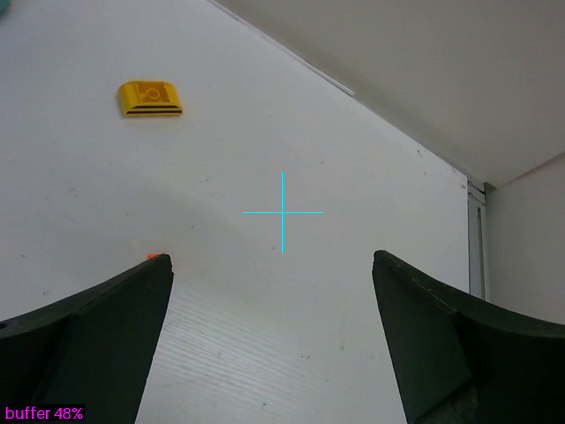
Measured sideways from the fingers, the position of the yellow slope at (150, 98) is 13.4cm to the left.
